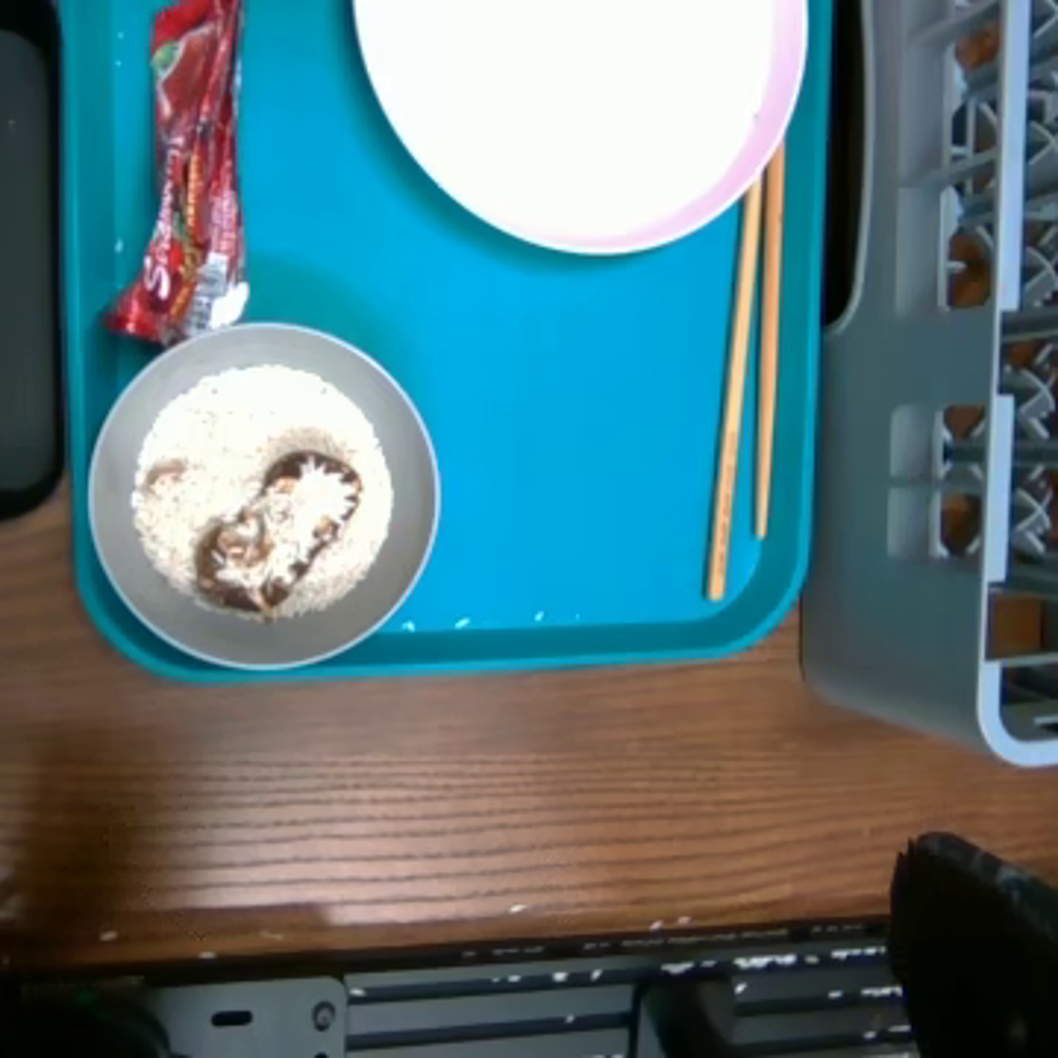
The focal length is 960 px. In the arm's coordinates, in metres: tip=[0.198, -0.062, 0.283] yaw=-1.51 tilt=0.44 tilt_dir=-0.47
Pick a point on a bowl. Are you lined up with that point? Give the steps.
Bowl: at (233, 642)
Going straight down, the gripper lands at: (269, 568)
Gap right in the image ≈ -0.014 m
Gap up in the image ≈ -0.025 m
Image right, in the arm's axes = (cos(yaw), sin(yaw)) = (cos(-1.51), sin(-1.51)) = (0.061, -0.998)
Image up, in the arm's axes = (-sin(yaw), cos(yaw)) = (0.998, 0.061)
Move = gap right * image right + gap up * image up = -0.014 * (0.061, -0.998) + (-0.025) * (0.998, 0.061) = (-0.026, 0.012) m
Target = tip + move = (0.198, -0.062) + (-0.026, 0.012) = (0.172, -0.050) m
Length of the move = sqrt((-0.026)^2 + 0.012^2) = 0.029 m
Lined up (within 0.02 m)? 0.029 >= 0.02, so no
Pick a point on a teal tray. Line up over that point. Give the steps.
Teal tray: at (551, 351)
Going straight down, the gripper lands at: (269, 568)
Gap right in the image ≈ 0.116 m
Gap up in the image ≈ 0.085 m
Image right, in the arm's axes = (cos(yaw), sin(yaw)) = (cos(-1.51), sin(-1.51)) = (0.061, -0.998)
Image up, in the arm's axes = (-sin(yaw), cos(yaw)) = (0.998, 0.061)
Move = gap right * image right + gap up * image up = 0.116 * (0.061, -0.998) + 0.085 * (0.998, 0.061) = (0.092, -0.111) m
Target = tip + move = (0.198, -0.062) + (0.092, -0.111) = (0.290, -0.173) m
Length of the move = sqrt(0.092^2 + (-0.111)^2) = 0.144 m
Lined up already (within 0.02 m)? 0.144 >= 0.02, so no
